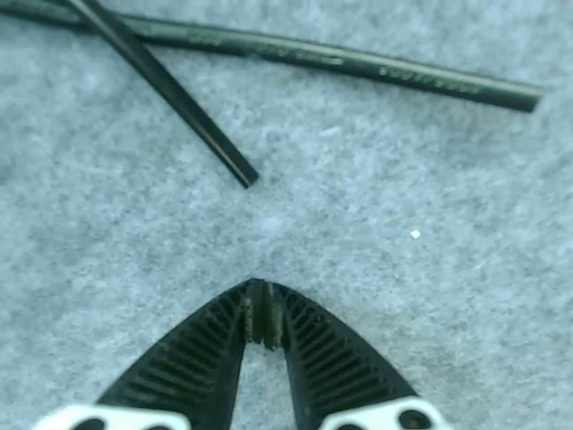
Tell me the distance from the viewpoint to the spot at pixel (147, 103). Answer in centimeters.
9.3 cm

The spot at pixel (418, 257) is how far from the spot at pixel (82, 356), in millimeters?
107 mm

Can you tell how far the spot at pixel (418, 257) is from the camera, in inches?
4.2 in

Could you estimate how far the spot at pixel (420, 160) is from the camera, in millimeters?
95 mm

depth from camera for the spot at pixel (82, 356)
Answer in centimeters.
12.7 cm

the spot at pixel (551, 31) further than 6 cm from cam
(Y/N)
Y

